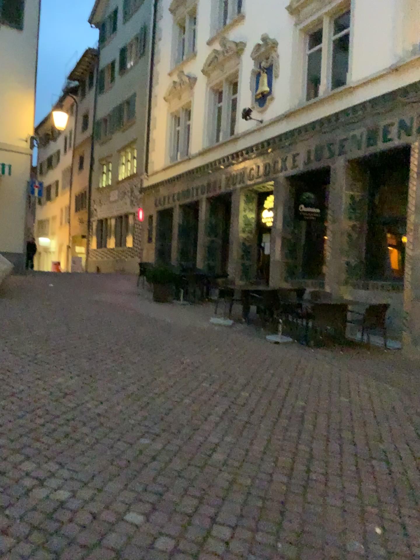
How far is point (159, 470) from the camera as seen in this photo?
9.17 ft

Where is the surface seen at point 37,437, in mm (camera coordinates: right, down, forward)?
(-1122, 1067, 3012)

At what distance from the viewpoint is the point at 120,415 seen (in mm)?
3559

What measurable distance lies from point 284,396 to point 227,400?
0.70 meters

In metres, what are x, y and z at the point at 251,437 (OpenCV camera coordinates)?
(0.32, 1.24, 3.50)

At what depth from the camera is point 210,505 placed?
2.49 metres

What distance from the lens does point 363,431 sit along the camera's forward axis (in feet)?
12.8

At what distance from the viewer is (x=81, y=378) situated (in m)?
4.28

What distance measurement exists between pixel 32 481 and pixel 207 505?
0.95 metres

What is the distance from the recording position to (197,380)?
4.79m

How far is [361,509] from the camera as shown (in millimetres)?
2623

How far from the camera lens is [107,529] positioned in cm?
217

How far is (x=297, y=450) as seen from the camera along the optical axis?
11.0 ft

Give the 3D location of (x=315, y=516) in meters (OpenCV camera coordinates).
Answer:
(0.58, 1.32, 2.51)
